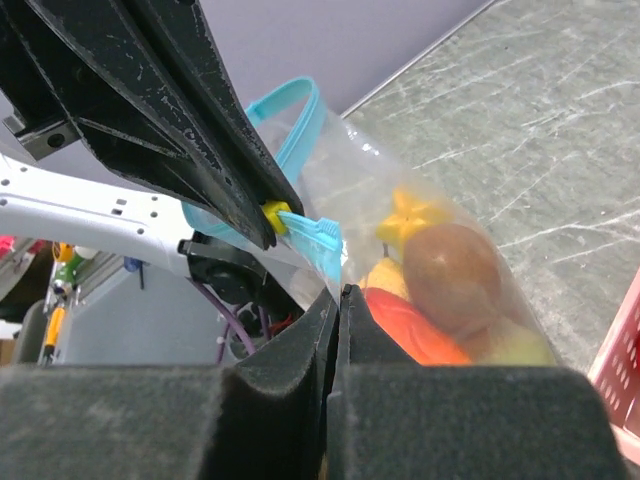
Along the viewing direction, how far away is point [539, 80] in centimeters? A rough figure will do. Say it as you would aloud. Forty-four centimetres
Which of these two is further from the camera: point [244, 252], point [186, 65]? Point [244, 252]
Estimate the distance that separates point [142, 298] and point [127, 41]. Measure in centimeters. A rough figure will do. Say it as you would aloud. Sixty-four centimetres
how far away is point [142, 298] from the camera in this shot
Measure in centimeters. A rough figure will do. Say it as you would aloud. Seventy-one centimetres
